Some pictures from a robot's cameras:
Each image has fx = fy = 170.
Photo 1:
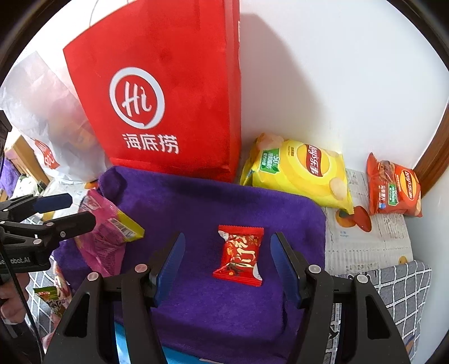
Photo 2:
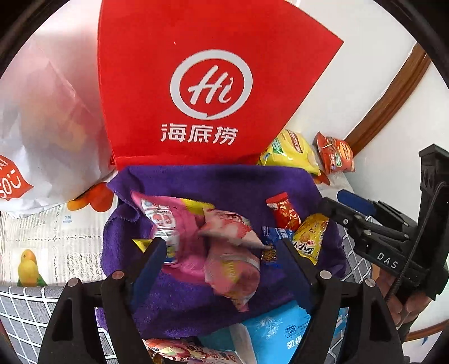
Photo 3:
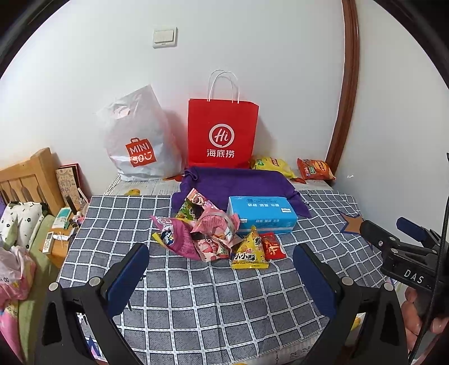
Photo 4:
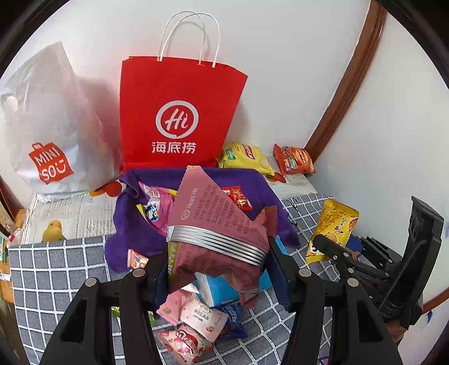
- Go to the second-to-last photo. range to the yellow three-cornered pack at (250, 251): 297 millimetres
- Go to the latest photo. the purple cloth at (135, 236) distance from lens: 256 millimetres
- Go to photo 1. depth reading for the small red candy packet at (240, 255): 180 millimetres
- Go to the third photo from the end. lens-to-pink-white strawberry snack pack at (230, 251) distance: 162 millimetres
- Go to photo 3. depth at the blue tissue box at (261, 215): 372 millimetres
